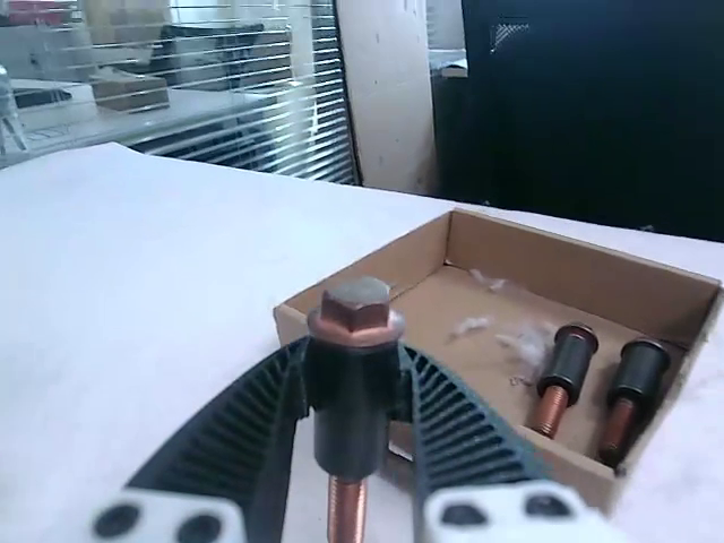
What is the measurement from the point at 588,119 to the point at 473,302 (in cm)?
35.8

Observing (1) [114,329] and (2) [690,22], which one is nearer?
(1) [114,329]

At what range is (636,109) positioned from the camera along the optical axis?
0.557 m

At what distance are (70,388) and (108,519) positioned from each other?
0.255 metres

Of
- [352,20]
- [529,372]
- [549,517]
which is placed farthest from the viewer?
[352,20]

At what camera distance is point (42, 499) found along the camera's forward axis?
0.223 metres

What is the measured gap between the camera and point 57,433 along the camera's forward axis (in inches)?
10.14

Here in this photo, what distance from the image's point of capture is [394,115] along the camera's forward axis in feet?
4.736

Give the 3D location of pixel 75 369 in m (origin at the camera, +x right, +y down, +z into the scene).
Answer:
(-0.176, 0.058, 0.305)

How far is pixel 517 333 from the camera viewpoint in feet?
1.024

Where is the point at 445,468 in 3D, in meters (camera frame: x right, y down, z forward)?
(0.013, 0.033, 0.086)

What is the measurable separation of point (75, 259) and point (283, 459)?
16.42 inches

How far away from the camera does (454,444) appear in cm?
9.2

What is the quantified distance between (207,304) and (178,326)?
0.029 meters

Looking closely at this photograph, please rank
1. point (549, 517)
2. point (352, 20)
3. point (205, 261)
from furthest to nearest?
1. point (352, 20)
2. point (205, 261)
3. point (549, 517)

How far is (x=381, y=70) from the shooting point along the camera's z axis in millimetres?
1343

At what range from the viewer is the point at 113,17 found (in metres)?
1.038

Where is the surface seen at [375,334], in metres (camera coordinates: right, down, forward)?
(0.001, 0.014, 0.116)

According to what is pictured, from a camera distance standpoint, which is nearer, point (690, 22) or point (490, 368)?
point (490, 368)

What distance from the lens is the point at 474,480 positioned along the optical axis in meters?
0.083

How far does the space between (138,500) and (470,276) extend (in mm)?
318

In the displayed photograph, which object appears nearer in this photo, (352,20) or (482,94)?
(482,94)

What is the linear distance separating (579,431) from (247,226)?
351mm
